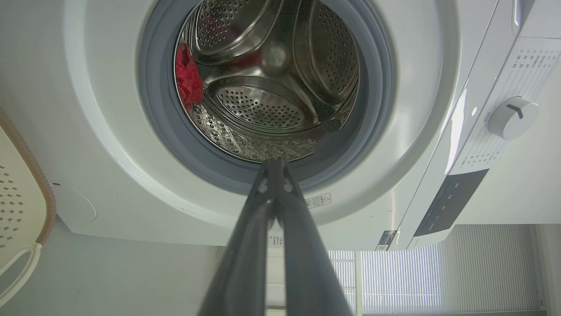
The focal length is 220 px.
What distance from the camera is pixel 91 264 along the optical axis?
56.0 centimetres

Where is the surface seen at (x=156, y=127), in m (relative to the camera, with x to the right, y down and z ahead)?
(-0.186, -0.038, 0.328)

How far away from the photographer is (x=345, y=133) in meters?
0.354

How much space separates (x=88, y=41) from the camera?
265 millimetres

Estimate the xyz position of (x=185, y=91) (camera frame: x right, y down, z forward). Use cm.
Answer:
(-19.1, -12.4, 44.1)

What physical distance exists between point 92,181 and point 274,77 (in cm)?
51.3

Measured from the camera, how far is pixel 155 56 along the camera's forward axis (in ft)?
0.906

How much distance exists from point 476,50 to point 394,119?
117 mm

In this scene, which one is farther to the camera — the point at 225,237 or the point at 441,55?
the point at 225,237

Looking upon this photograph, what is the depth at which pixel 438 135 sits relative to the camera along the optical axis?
300 millimetres

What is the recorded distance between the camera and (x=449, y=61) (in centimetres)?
25.1

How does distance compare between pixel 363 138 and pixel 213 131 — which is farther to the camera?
pixel 213 131

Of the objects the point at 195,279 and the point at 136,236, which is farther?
the point at 195,279

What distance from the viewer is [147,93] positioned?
302mm

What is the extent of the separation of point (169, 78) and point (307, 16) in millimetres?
400

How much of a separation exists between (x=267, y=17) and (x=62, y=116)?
498 millimetres

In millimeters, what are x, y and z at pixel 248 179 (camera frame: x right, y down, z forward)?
(-55, 51, 395)

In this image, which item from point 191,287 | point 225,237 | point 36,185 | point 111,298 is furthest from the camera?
point 191,287

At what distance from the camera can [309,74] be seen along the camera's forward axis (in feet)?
2.093

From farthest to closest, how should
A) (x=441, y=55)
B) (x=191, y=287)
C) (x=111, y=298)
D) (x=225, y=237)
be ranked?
(x=191, y=287)
(x=111, y=298)
(x=225, y=237)
(x=441, y=55)

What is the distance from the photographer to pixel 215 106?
71.7cm

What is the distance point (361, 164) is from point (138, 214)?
42.6cm

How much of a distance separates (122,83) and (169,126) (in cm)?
8.4
